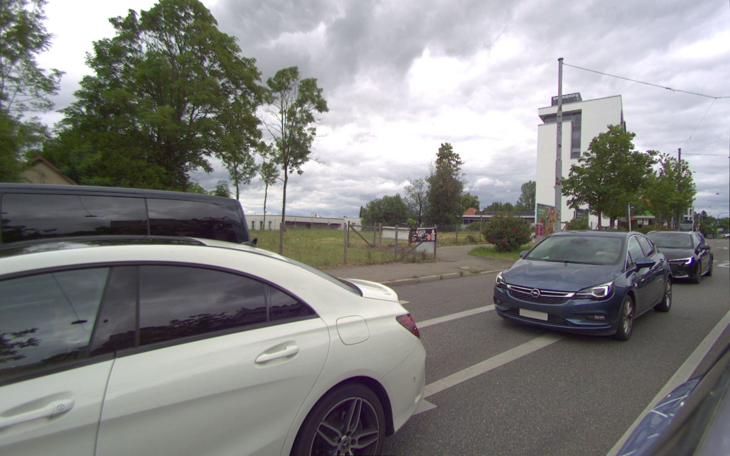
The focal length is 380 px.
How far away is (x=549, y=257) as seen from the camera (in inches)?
237

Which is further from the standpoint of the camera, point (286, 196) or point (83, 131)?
point (286, 196)

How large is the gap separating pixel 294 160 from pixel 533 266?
27790 millimetres

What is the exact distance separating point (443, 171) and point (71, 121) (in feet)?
157

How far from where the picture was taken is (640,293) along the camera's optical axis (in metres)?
5.44

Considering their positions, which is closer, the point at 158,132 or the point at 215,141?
the point at 158,132

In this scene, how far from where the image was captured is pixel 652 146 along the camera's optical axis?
84.4 feet

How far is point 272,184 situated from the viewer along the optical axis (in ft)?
136

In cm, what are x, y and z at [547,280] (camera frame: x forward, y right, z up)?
(522, 259, -76)

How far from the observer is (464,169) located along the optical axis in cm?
6568

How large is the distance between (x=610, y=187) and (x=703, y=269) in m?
17.1

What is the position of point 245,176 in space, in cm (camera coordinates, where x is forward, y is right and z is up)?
(3872, -1179, 463)

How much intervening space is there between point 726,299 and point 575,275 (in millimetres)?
5332

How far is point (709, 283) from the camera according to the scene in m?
10.1

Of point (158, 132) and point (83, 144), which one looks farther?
point (158, 132)

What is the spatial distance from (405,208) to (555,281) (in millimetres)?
53375

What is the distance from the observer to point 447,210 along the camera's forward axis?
5941 cm

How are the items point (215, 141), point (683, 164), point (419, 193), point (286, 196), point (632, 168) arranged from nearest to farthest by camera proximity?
1. point (632, 168)
2. point (215, 141)
3. point (286, 196)
4. point (683, 164)
5. point (419, 193)

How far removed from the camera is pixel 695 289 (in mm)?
9035

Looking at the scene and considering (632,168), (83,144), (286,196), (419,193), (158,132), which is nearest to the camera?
(83,144)

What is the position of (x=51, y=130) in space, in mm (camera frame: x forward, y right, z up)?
(18332, -14997, 4334)

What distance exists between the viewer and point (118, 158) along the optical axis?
20959mm

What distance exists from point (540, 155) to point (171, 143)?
68857 millimetres
